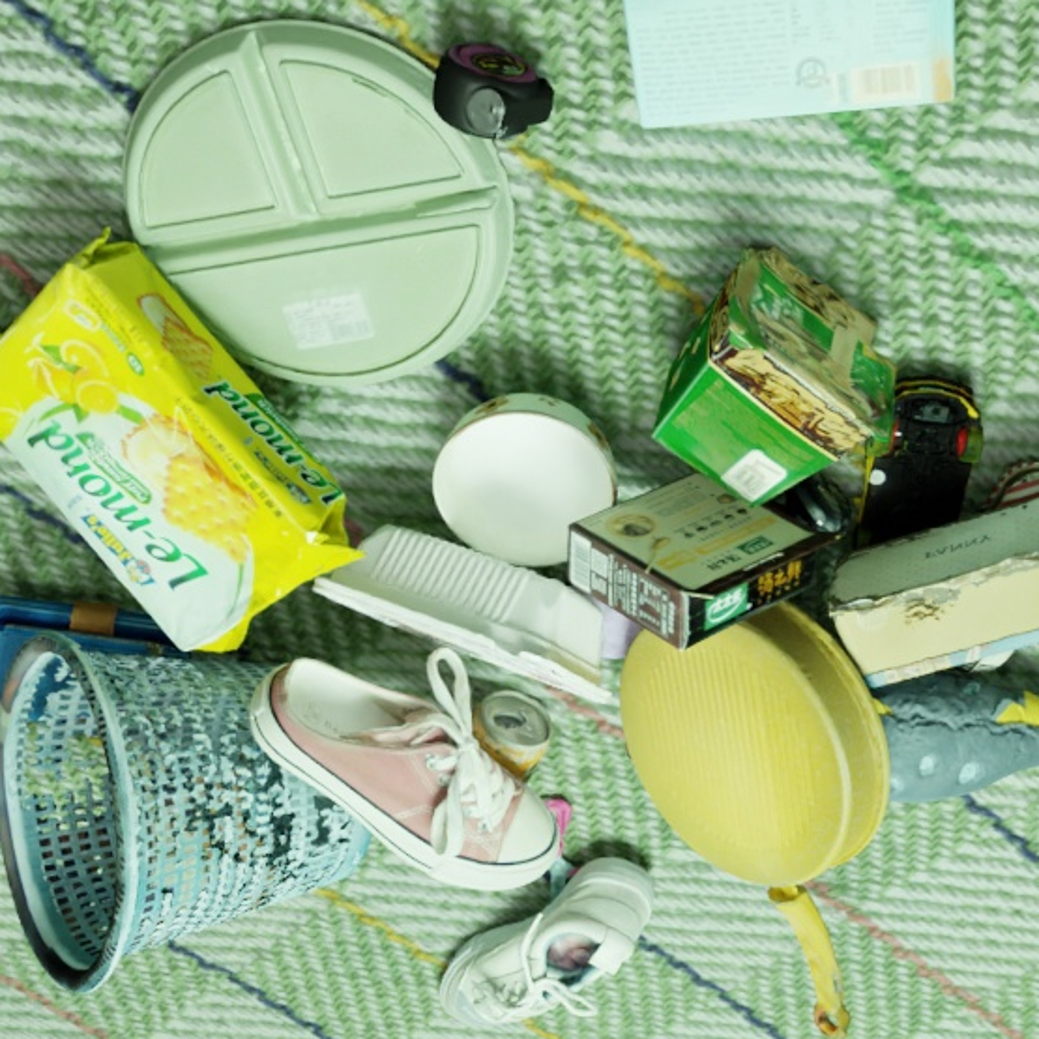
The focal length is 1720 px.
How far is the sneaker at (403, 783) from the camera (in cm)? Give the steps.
Edges: (281, 665), (549, 867)
True size across the line of sight ≈ 21.6 cm
Size in pixels = √((549 − 281)² + (867 − 665)²) = 336 px
Distance = focal length × true size ÷ size in pixels = 1720 × 21.6 ÷ 336 = 110.6 cm
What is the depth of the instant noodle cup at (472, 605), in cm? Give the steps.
Edges: (314, 582), (617, 697)
True size across the line of sight ≈ 20.6 cm
Size in pixels = √((617 − 314)² + (697 − 582)²) = 324 px
Distance = focal length × true size ÷ size in pixels = 1720 × 20.6 ÷ 324 = 109.4 cm
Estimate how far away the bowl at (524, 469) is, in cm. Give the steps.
Edges: (432, 482), (616, 482)
True size across the line of sight ≈ 11.5 cm
Size in pixels = 616 − 432 = 184 px
Distance = focal length × true size ÷ size in pixels = 1720 × 11.5 ÷ 184 = 107.5 cm
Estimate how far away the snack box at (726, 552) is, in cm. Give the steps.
Edges: (584, 592), (822, 485)
True size across the line of sight ≈ 15.6 cm
Size in pixels = √((822 − 584)² + (592 − 485)²) = 261 px
Distance = focal length × true size ÷ size in pixels = 1720 × 15.6 ÷ 261 = 102.8 cm
